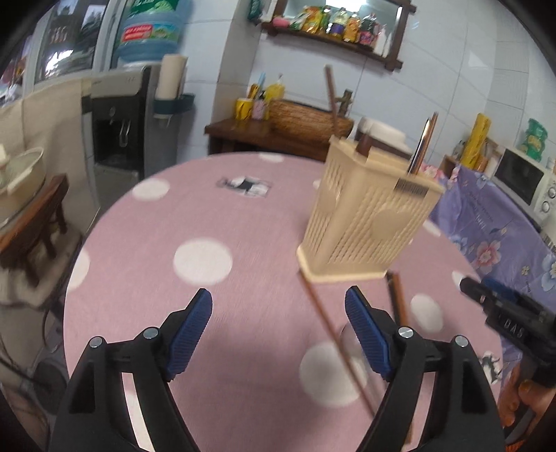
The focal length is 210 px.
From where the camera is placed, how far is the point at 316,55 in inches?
32.81

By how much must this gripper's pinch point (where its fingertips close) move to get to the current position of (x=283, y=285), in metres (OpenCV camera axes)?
(0.006, 0.024, 0.107)

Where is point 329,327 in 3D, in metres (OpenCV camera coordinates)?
(0.054, 0.098, 0.203)

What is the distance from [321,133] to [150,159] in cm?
67.9

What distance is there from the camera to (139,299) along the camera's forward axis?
6.87 inches

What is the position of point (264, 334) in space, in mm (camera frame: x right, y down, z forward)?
(-14, 96, 186)

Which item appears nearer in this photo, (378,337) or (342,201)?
(378,337)

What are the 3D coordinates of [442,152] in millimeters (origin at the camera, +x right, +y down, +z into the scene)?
(1041, -511, 987)

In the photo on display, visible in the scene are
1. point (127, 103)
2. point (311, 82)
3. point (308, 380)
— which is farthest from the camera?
point (311, 82)

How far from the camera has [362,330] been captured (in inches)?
3.37

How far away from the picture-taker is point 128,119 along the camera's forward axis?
1.744 feet

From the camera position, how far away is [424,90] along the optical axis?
80.0 centimetres

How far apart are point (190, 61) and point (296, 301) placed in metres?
0.962

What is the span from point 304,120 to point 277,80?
472 mm

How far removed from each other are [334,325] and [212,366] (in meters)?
0.131

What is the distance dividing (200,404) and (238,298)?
116mm

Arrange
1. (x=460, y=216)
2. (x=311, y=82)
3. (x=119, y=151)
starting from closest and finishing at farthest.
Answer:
(x=119, y=151)
(x=460, y=216)
(x=311, y=82)

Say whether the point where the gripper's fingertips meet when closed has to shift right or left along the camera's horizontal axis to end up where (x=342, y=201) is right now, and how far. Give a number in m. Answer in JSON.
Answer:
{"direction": "right", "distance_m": 0.058}

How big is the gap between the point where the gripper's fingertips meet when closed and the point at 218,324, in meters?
0.092

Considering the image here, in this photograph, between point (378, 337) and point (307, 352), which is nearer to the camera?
point (378, 337)

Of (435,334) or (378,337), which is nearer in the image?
(378,337)

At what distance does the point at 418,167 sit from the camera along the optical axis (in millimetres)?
228

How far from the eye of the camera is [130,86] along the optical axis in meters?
0.446

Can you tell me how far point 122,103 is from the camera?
487 mm

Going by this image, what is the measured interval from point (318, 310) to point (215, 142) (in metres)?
0.850

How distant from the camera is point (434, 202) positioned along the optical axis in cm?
19.7

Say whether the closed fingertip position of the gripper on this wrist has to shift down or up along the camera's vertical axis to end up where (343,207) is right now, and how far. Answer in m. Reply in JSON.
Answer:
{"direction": "up", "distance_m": 0.058}
